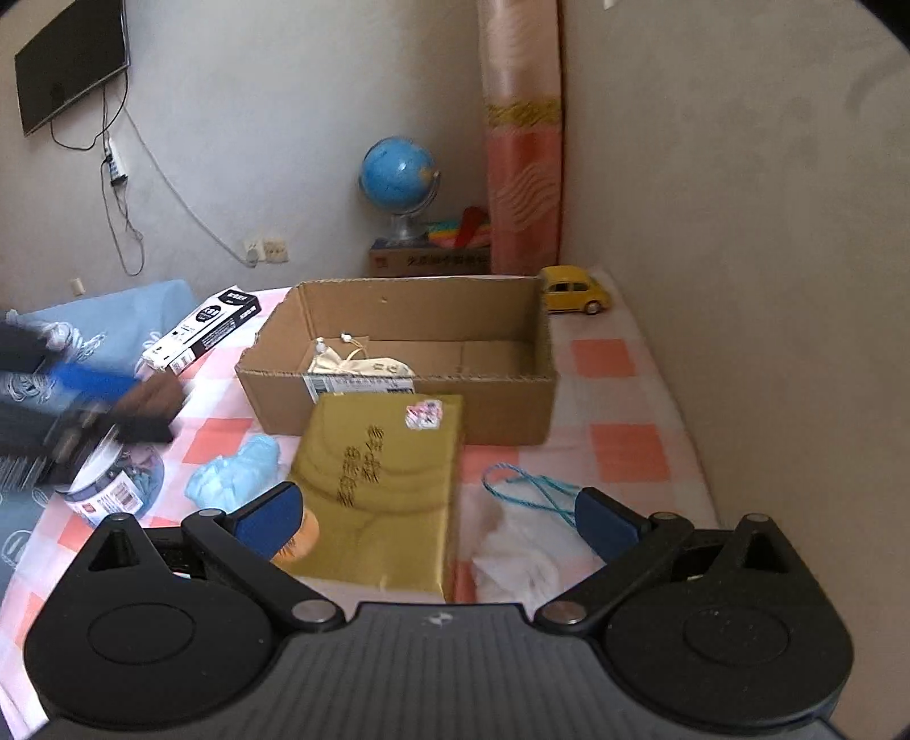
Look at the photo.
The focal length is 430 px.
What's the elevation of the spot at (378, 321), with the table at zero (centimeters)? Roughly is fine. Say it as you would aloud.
Three centimetres.
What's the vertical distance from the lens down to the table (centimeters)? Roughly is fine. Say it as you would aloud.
Twenty-three centimetres.
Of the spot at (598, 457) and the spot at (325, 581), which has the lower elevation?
The spot at (598, 457).
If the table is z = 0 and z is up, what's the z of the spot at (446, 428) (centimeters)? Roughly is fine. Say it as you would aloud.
Six centimetres.
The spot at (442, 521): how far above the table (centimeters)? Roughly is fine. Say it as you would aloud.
Six centimetres.
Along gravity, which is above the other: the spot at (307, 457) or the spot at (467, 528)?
The spot at (307, 457).
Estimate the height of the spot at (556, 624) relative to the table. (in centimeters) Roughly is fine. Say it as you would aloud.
Seventeen centimetres.
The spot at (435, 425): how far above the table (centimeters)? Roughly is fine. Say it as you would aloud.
Six centimetres.
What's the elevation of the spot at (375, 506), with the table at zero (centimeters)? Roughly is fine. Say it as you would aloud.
Six centimetres.
